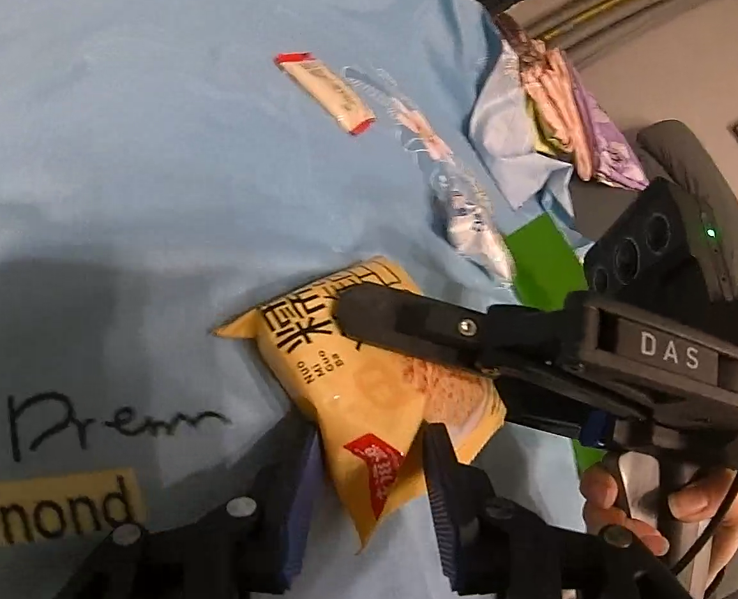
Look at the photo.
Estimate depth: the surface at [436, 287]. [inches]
About 10.0 in from the camera.
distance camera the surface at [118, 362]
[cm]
Roughly 9.1 cm from the viewpoint.
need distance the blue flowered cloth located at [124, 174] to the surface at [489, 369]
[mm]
I'd say 144 mm.
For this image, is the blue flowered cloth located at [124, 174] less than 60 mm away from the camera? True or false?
False
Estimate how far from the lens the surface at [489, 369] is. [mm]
Approximately 113 mm.
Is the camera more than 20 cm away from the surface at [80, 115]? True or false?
False
